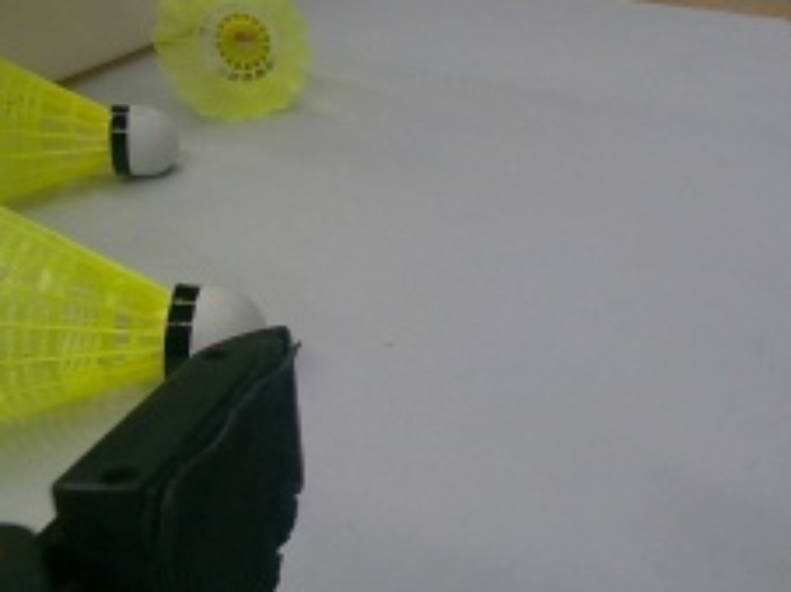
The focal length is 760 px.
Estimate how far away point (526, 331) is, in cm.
21.8
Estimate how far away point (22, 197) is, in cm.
29.2
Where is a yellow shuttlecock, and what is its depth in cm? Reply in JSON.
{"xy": [229, 26], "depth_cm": 32.9}
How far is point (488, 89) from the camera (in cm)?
35.5
